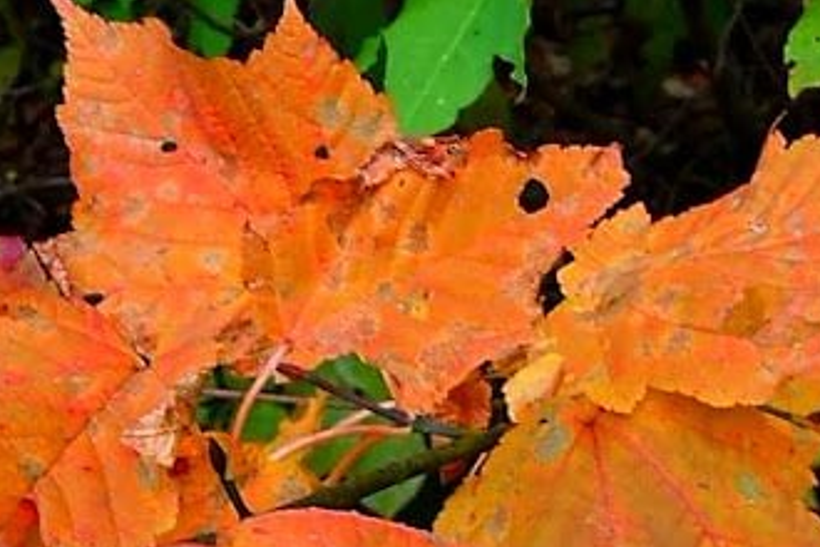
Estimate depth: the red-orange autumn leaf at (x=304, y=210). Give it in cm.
Approximately 30.9 centimetres.
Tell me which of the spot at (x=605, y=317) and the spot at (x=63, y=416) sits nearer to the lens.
The spot at (x=63, y=416).
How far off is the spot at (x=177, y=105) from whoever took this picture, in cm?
Approximately 31.6 centimetres.
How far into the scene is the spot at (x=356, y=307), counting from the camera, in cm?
Approximately 29.9 centimetres.
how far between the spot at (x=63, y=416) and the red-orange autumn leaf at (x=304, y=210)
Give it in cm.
Approximately 5.9 centimetres.
